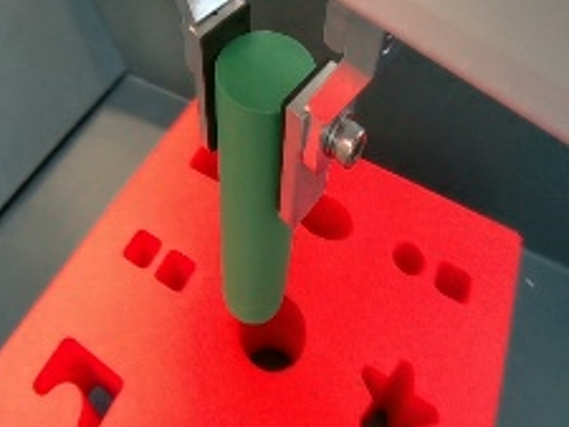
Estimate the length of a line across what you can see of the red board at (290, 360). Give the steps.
Physical size ~ 24.4 cm
Endpoints: (27, 320), (499, 393)
Apparent size = sqrt((499 - 27)**2 + (393 - 320)**2) = 478 px
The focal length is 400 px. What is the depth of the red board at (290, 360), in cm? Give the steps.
Distance from the camera = focal length * physical size / apparent size = 400 * 24.4 / 478 = 20.4 cm
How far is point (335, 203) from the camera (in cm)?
25.0
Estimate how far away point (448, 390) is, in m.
0.190
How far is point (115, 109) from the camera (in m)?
0.372
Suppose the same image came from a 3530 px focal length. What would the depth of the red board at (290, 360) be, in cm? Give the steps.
Distance from the camera = focal length * physical size / apparent size = 3530 * 24.4 / 478 = 180.2 cm
